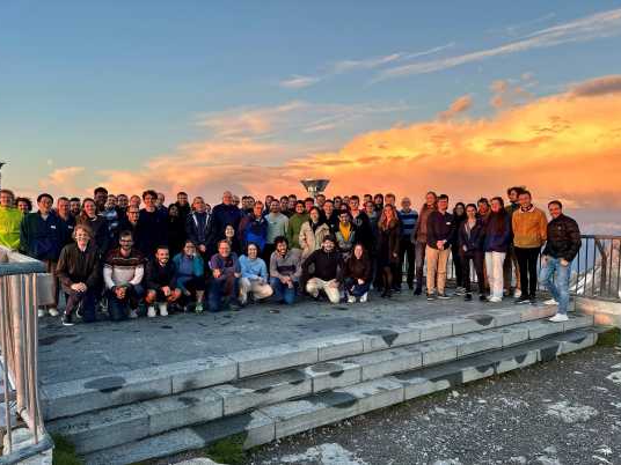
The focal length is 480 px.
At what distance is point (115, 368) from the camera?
5060 mm

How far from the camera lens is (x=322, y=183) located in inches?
645

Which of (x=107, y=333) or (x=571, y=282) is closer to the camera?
(x=107, y=333)

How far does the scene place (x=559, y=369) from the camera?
688 centimetres

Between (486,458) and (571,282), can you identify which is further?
(571,282)

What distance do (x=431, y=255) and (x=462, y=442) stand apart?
5.10 m

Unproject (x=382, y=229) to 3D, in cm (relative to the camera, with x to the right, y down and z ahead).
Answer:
(145, -6, 964)

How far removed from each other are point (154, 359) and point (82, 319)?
2.51 metres

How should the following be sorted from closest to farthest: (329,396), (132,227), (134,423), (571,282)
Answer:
(134,423)
(329,396)
(132,227)
(571,282)

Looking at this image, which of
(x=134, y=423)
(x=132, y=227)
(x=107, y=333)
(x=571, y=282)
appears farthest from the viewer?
(x=571, y=282)

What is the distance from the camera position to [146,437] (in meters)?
4.31

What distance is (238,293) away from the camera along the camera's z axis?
8.56 meters

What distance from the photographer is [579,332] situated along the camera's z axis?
26.8 feet

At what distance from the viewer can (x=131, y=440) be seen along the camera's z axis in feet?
13.9

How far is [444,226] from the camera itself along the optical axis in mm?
9158

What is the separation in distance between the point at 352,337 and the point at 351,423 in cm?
144

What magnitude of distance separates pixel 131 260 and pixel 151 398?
3.32 m

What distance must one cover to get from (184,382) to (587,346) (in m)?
6.59

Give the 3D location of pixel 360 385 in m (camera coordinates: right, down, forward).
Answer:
(0.58, 1.77, 5.53)

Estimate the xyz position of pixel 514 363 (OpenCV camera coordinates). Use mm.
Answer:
(2890, 1859, 6786)

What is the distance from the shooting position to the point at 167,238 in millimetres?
8537

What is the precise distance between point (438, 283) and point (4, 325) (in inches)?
295

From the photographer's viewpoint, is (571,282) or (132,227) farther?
(571,282)
